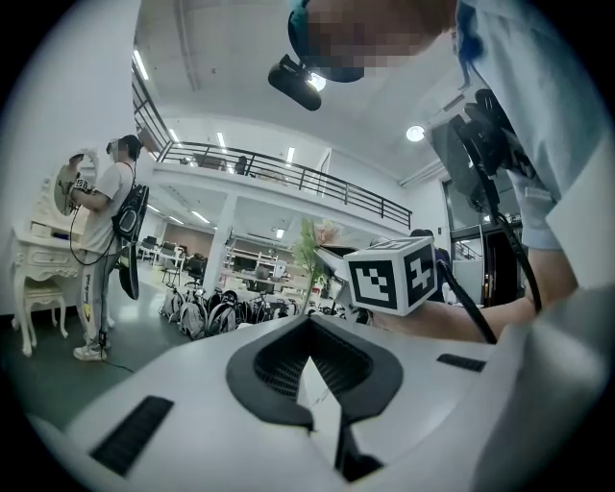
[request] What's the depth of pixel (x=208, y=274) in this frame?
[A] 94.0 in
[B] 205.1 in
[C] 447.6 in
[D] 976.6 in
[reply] A
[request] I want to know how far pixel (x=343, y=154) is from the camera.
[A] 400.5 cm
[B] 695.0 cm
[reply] A
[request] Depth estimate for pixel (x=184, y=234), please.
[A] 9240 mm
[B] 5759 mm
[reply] B
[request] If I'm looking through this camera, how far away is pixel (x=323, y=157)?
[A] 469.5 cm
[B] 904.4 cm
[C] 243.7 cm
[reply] A
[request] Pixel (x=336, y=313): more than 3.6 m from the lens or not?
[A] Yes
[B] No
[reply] B
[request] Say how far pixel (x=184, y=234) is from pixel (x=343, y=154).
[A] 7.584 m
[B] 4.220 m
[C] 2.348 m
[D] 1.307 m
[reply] A
